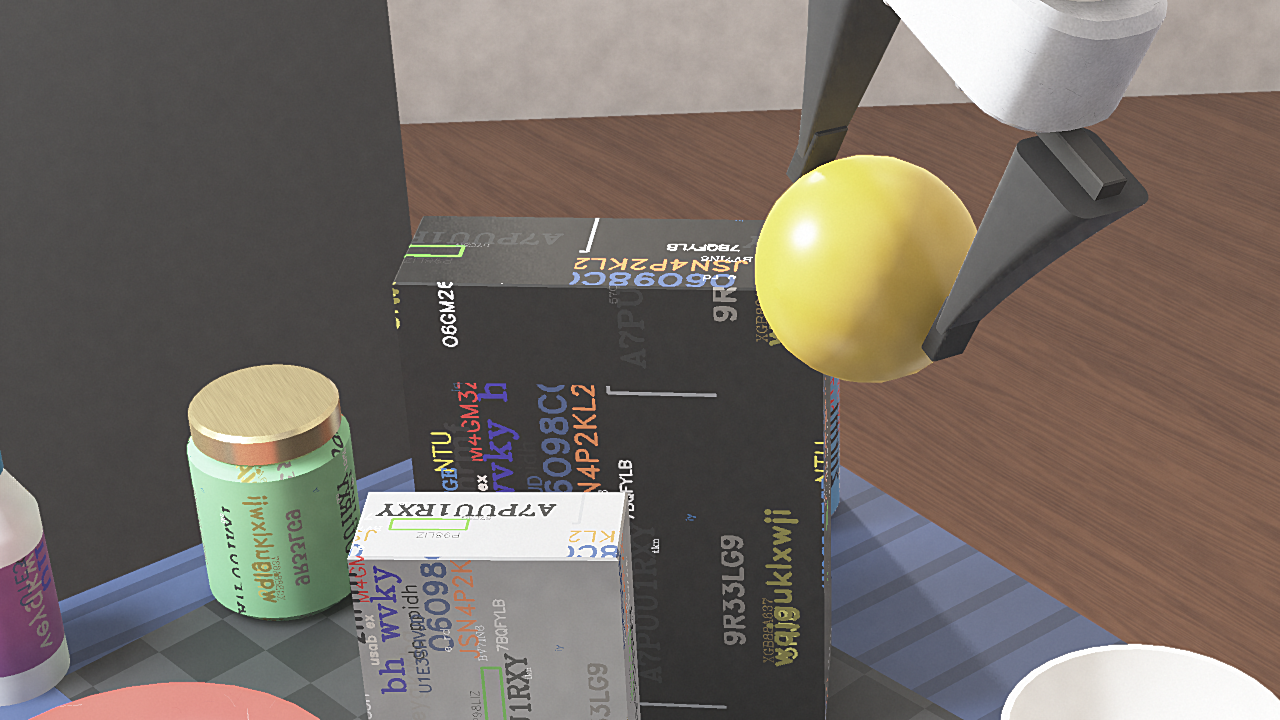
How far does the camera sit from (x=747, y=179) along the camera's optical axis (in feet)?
11.717

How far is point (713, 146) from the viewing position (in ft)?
12.088

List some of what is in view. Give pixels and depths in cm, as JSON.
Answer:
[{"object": "ball", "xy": [861, 265], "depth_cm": 63.8}, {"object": "box", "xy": [646, 416], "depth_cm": 87.1}]

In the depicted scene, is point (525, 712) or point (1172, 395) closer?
point (525, 712)

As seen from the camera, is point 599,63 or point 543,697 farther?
point 599,63

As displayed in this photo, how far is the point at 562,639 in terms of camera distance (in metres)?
0.739

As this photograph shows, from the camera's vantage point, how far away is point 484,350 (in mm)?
865

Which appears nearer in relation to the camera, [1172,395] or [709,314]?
[709,314]

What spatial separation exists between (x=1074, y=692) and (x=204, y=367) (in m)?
0.658

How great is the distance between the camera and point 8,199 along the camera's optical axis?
126.2 cm

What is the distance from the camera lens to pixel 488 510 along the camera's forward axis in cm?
74.9

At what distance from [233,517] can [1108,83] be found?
1.729 feet

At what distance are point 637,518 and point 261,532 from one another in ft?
0.619

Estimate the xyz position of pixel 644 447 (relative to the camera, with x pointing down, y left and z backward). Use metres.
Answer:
(0.034, -0.002, -0.878)

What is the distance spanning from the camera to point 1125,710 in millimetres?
911

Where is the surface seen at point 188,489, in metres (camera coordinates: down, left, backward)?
(0.080, 0.279, -1.410)

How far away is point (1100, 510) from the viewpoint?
107.45 inches

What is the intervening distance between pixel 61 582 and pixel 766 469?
64.9cm
